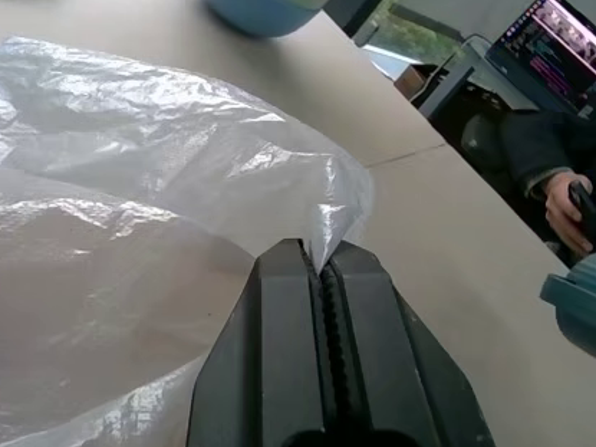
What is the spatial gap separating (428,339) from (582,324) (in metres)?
0.308

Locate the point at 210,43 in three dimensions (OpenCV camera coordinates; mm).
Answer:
(-70, -144, 448)

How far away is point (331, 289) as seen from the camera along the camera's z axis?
79 mm

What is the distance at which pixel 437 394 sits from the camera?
6.6cm

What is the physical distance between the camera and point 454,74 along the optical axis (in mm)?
1400

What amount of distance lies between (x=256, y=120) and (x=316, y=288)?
2.26 inches

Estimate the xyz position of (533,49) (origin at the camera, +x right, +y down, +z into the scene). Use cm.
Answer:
(57.1, -42.5, 141.6)

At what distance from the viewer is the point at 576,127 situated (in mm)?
1067

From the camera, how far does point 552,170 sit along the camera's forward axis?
0.943 meters

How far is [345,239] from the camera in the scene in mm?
98

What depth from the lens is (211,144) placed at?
12.2cm

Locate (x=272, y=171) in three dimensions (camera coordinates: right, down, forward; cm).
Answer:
(-0.5, -1.1, 11.6)

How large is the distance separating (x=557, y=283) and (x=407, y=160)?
0.221 m

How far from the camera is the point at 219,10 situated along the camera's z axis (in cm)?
47.2

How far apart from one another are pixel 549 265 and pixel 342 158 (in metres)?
0.531

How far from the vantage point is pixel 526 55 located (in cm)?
142.0
